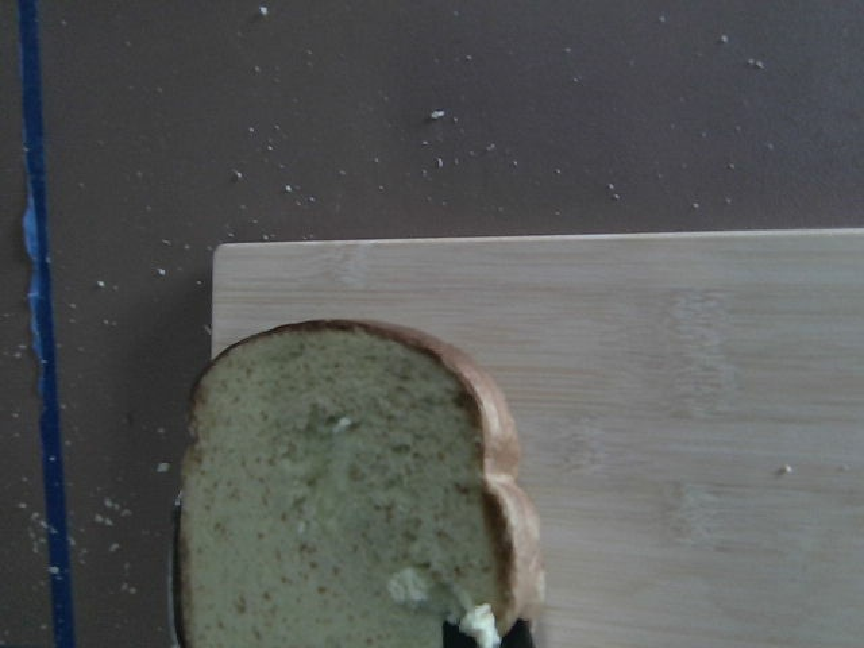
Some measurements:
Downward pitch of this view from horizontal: 77°
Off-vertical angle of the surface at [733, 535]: 88°
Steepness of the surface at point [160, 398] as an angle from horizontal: 0°
